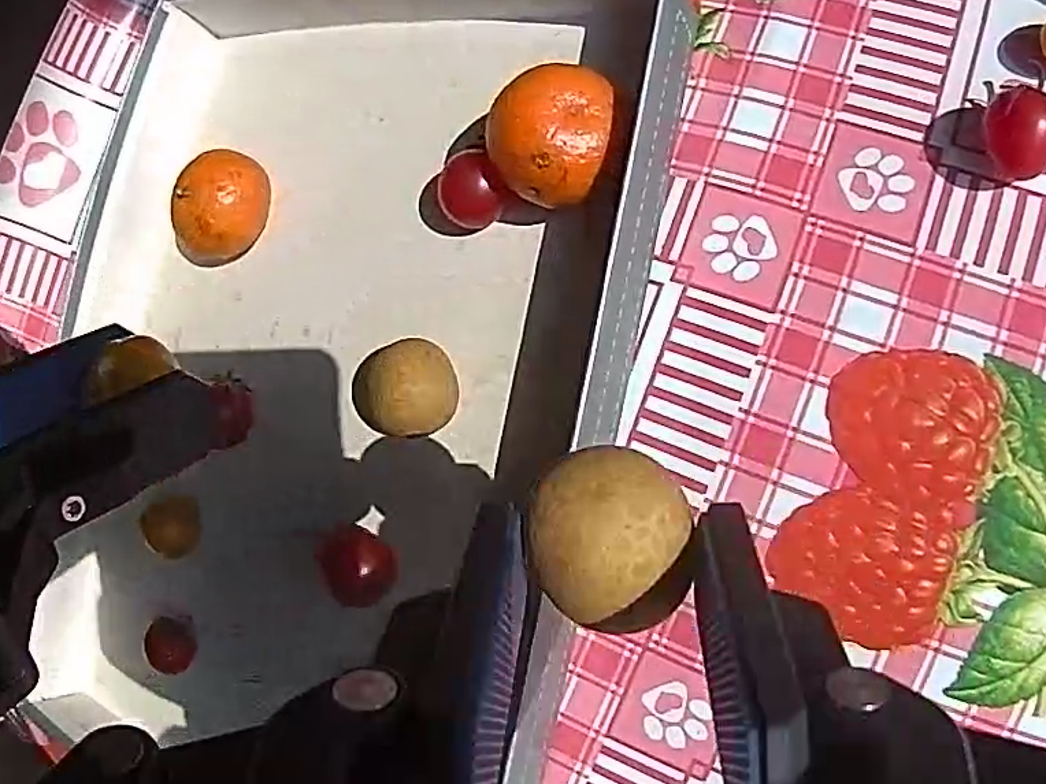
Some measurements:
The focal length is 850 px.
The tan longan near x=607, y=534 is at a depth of 11 centimeters.
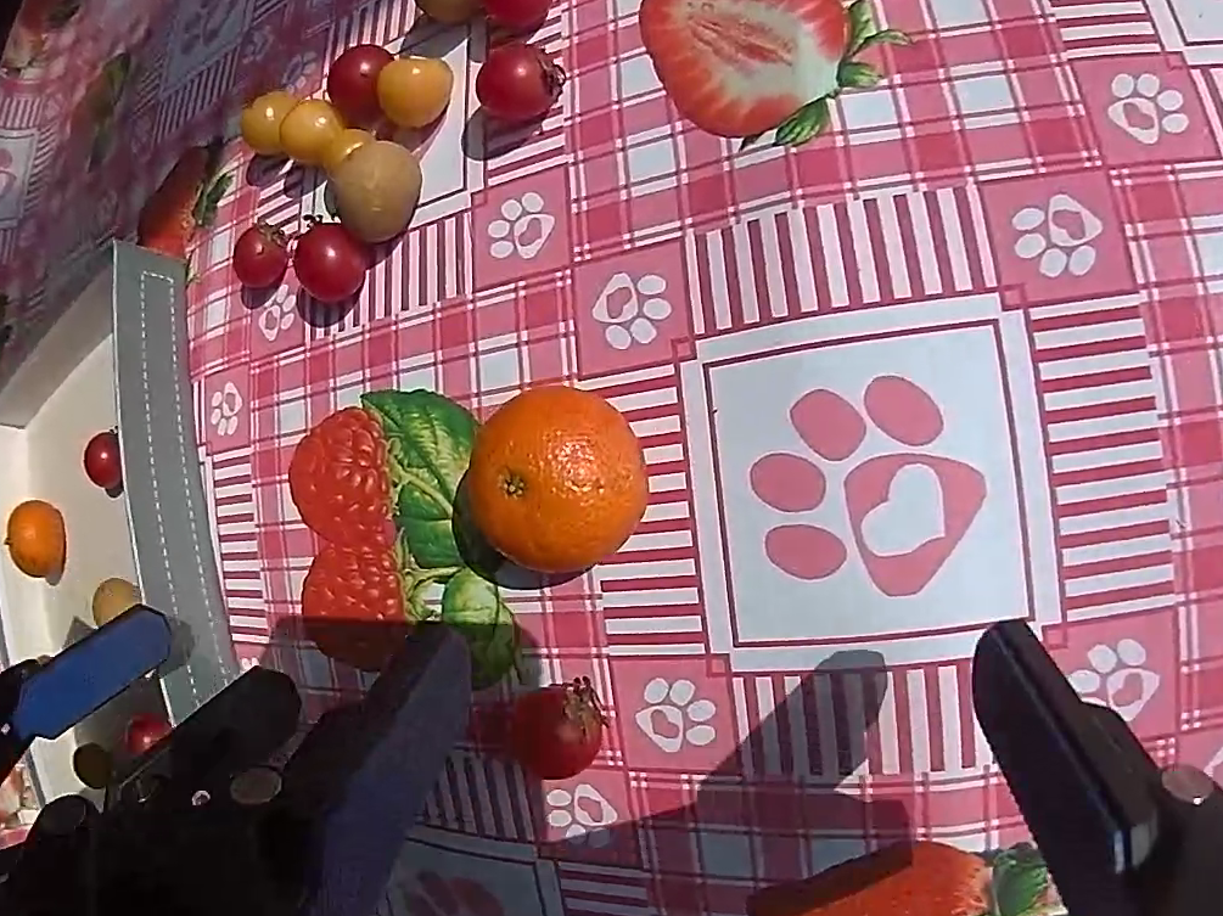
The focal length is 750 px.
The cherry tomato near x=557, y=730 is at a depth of 15 centimeters.
